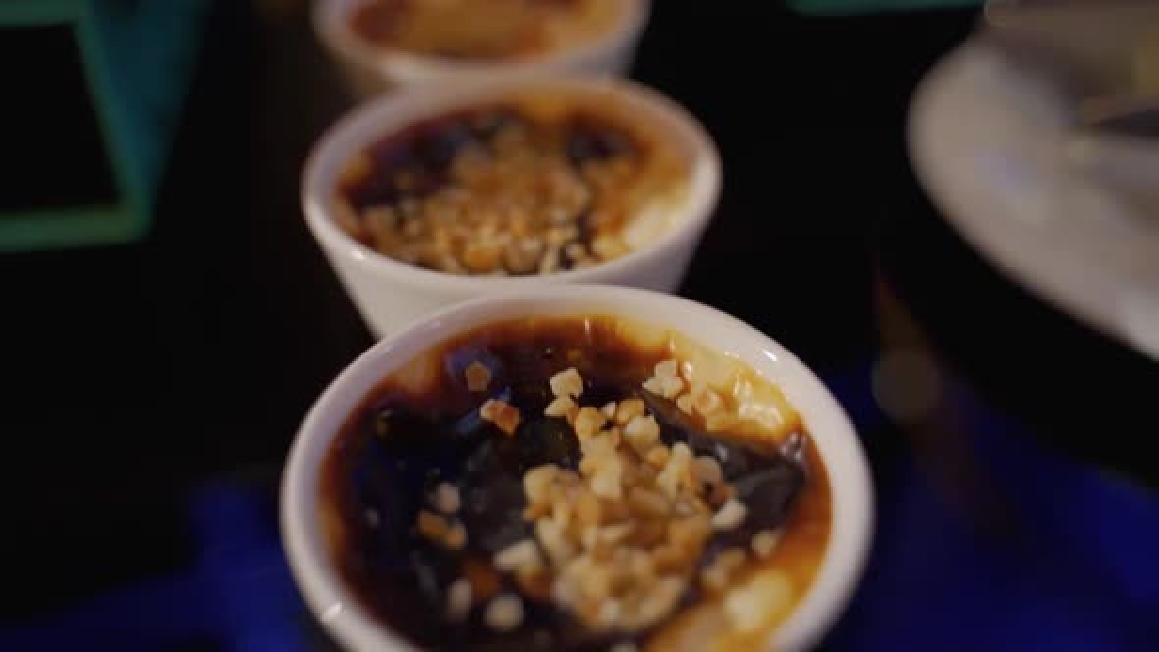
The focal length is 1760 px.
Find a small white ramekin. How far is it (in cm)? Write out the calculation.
Position in the image: (441, 289)
Endpoints: (307, 218), (719, 175)
Size in the image = √((719 - 307)² + (218 - 175)²) = 414 px
Real size ≈ 9.7 cm
Depth = focal length · real size / size in the image = 1760 · 9.7 / 414 = 41.2 cm
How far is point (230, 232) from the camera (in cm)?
47.4
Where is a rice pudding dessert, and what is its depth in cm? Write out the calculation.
Position in the image: (513, 187)
Endpoints: (336, 203), (690, 171)
Size in the image = √((690 - 336)² + (203 - 171)²) = 355 px
Real size ≈ 8.9 cm
Depth = focal length · real size / size in the image = 1760 · 8.9 / 355 = 44.1 cm
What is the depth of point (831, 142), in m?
0.498
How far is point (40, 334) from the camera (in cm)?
44.3
